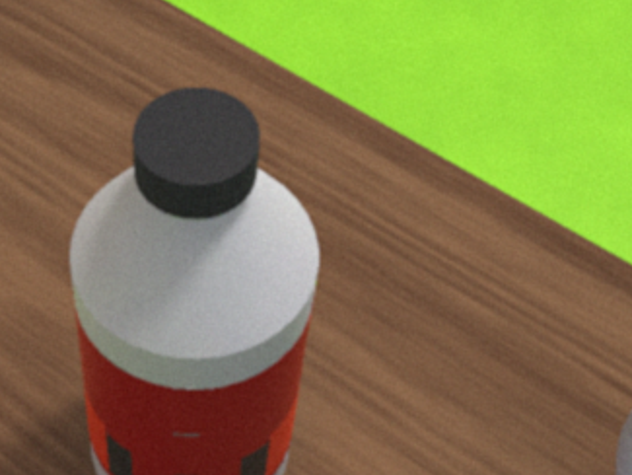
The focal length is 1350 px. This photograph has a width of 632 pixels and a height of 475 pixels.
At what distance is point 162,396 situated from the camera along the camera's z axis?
35.6 centimetres

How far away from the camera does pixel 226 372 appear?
13.68 inches

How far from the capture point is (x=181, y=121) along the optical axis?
1.056ft

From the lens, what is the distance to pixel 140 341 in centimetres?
33.9

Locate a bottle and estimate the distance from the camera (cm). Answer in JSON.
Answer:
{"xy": [193, 316], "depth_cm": 33.5}
